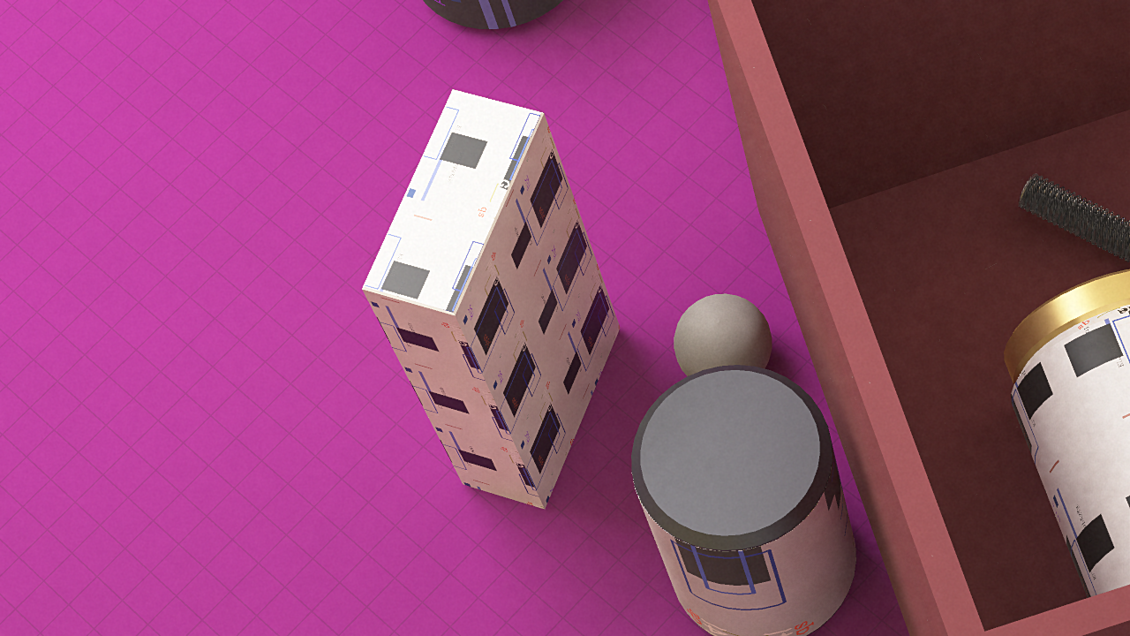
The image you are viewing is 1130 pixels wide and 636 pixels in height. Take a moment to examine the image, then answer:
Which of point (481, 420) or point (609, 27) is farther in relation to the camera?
point (609, 27)

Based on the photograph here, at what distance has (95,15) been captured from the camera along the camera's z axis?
4.427 ft

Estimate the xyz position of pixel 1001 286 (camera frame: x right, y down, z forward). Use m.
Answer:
(0.178, -0.013, 1.206)

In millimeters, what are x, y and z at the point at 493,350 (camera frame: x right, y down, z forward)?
(-27, 12, 1090)

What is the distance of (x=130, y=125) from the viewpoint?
1.319 meters

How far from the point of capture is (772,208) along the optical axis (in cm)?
112.7

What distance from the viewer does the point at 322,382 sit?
1.244 metres

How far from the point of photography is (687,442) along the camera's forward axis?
1081 millimetres

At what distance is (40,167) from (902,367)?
1.312ft

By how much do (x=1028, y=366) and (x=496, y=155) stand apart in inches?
8.61

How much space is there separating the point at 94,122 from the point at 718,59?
0.924 ft

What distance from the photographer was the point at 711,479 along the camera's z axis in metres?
1.072

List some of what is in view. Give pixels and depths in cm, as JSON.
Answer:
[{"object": "box", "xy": [495, 298], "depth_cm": 107.8}, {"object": "ball", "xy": [722, 335], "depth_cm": 117.8}]

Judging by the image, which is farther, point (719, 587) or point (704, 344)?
point (704, 344)

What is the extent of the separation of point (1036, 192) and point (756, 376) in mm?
175

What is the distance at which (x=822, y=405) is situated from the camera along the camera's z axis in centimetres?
119.9

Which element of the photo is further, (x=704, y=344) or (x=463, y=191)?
(x=704, y=344)

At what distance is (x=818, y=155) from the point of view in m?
1.196
